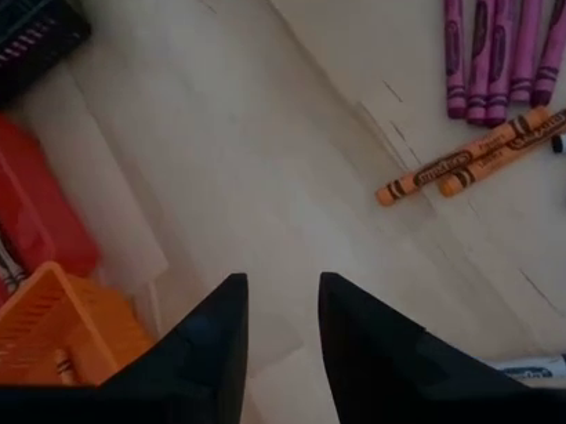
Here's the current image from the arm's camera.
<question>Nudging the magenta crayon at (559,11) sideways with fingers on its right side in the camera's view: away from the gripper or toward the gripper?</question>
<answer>toward the gripper</answer>
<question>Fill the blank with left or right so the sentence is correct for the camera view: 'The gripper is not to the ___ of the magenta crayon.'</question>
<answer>right</answer>
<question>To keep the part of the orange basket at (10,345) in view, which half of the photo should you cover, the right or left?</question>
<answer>right</answer>
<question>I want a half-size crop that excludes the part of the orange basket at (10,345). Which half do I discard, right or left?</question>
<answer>left</answer>
